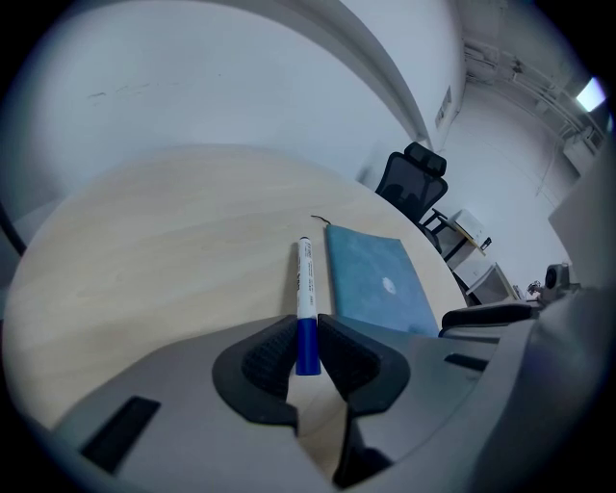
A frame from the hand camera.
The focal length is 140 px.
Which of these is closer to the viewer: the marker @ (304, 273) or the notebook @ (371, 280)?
marker
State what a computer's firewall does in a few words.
blocks unwanted network traffic
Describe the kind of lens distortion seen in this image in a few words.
wide-angle fisheye distortion
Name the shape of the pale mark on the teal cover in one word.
oval
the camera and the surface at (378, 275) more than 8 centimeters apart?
Yep
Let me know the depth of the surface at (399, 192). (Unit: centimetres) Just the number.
113.0
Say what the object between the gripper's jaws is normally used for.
writing or drawing
